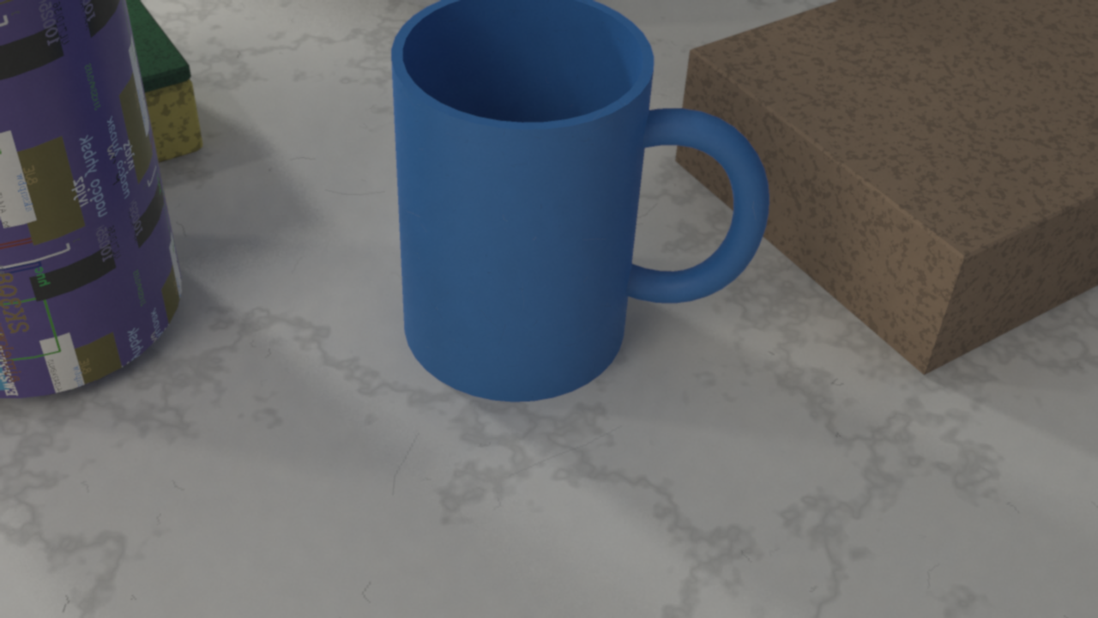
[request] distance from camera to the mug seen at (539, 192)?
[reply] The depth is 33.3 cm.
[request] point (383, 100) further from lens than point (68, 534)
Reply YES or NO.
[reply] YES
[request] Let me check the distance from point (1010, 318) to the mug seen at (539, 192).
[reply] They're about 17.0 cm apart.
